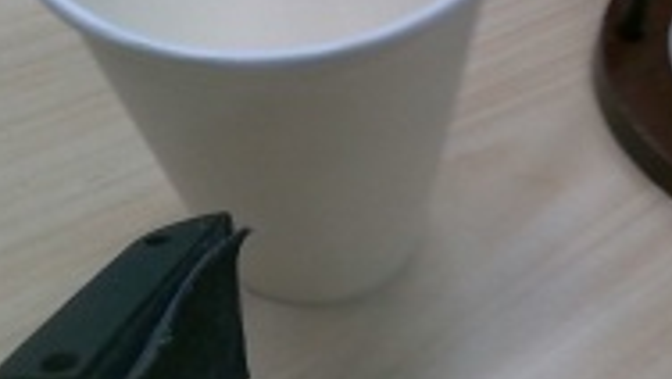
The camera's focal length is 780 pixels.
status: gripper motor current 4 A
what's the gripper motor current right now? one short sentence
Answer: the gripper motor current is 4 A.
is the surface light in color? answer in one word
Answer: yes
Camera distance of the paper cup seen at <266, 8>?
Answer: 17 cm
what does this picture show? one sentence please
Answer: a plain white paper cup sits on a light wood-grain surface, with a dark gripper finger in front of it and part of a dark brown object at the right edge.
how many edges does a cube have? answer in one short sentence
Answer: a cube has 12 edges.
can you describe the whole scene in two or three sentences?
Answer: a white paper cup stands upright on a pale surface with a wood grain look. a black gripper finger reaches in from the lower left, overlapping part of the cup. at the upper right, the curved edge of a dark brown object is partly in view.
